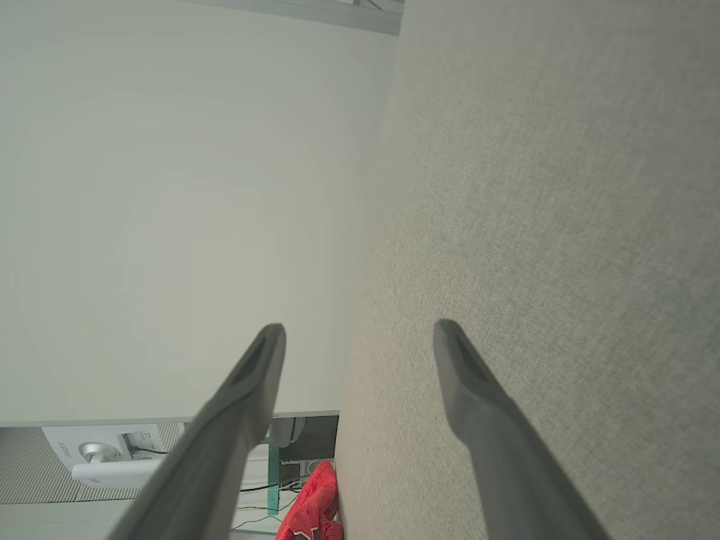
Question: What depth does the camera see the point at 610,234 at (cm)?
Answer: 13.1 centimeters.

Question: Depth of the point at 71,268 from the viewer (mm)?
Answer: About 695 millimeters from the camera.

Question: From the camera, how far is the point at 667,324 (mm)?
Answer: Estimated at 111 millimeters.

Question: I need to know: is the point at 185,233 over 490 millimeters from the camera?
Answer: yes

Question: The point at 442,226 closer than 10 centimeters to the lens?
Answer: no

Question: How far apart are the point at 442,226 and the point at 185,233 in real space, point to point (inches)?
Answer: The distance is about 24.2 inches.

